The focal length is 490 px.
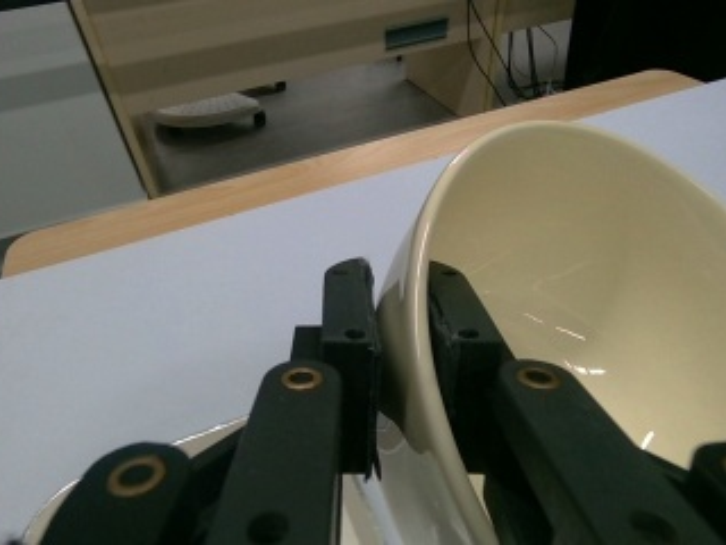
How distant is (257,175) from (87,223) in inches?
6.73

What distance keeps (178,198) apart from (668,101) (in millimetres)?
525

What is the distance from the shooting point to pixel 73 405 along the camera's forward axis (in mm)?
286

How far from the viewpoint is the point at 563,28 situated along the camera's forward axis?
5.610 feet

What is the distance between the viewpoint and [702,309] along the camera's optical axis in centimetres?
12.7

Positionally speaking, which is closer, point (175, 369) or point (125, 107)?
point (175, 369)

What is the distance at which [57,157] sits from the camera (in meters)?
1.248

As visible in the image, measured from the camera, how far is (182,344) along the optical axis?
31.8 cm

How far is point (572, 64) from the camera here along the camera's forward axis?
4.970ft

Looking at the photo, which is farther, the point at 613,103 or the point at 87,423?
the point at 613,103

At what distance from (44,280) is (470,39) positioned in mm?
1522

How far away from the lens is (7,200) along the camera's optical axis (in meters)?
1.266

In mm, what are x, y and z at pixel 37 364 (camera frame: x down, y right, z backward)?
(60, -213, -310)

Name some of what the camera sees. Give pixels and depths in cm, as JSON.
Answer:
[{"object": "bowl", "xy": [629, 296], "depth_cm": 14.0}]

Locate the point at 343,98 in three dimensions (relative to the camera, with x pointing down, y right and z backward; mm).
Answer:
(-705, -81, -1996)

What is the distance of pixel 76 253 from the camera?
1.400 ft

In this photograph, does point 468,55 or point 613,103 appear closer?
point 613,103

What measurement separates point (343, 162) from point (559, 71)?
1.573 meters
